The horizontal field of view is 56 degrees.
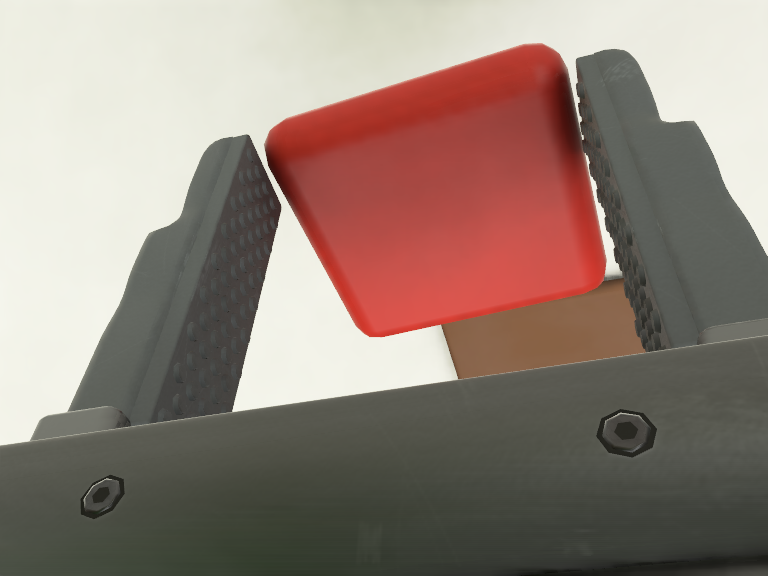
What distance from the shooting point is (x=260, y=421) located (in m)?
0.074

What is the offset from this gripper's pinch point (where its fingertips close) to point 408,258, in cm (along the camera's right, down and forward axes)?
(-0.1, 2.4, 1.6)

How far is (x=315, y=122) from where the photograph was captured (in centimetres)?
14.9

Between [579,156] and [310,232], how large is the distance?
0.060 meters

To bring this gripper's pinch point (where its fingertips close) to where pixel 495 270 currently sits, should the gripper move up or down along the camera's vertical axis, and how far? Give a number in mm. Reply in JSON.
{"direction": "down", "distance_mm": 27}

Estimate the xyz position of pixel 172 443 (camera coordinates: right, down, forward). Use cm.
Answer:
(-2.2, 1.6, 7.5)

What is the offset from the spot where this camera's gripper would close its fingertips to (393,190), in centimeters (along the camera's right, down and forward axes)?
(-0.5, 1.0, 0.3)

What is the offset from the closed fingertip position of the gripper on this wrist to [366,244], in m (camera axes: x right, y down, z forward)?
(-0.011, 0.021, 0.013)

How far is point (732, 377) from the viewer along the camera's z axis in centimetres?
6.3

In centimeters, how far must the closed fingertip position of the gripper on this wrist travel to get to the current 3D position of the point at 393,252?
2.8

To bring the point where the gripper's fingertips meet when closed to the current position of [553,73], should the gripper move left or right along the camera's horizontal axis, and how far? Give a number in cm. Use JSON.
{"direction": "right", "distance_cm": 2.5}

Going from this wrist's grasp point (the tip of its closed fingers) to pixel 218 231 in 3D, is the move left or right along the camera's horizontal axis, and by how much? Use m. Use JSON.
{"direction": "left", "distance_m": 0.036}

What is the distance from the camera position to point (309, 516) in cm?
6.4

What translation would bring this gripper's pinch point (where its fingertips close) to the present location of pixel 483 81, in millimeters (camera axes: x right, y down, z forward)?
(12, -8, -12)

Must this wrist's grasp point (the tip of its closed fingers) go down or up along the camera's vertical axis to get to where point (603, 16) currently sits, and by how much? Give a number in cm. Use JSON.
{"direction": "up", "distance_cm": 5.5}

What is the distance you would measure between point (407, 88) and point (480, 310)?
5.9 cm

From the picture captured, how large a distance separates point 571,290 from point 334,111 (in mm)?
70

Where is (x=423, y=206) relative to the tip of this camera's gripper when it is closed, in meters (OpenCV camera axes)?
(0.002, 0.014, 0.005)

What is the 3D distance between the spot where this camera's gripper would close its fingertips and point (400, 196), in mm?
13

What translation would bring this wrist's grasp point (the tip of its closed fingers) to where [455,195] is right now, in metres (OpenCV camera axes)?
(0.009, 0.012, 0.003)
